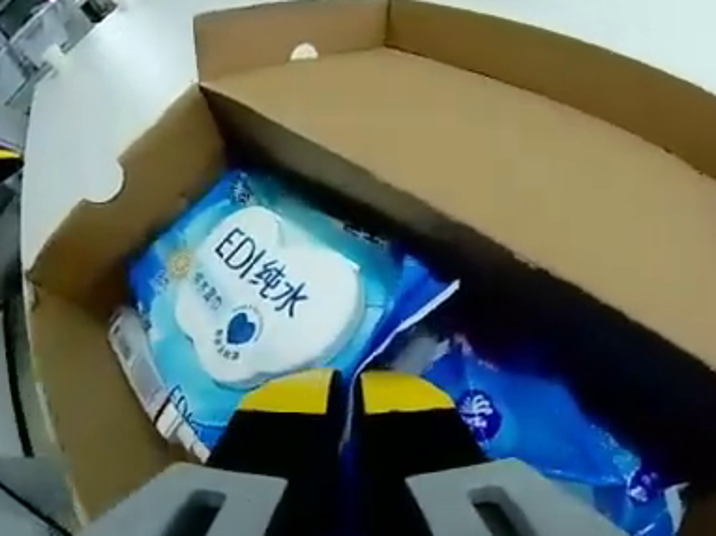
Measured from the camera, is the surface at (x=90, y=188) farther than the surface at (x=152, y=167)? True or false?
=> True
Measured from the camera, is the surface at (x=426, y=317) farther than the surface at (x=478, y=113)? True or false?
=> False
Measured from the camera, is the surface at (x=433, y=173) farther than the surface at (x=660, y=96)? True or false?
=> False
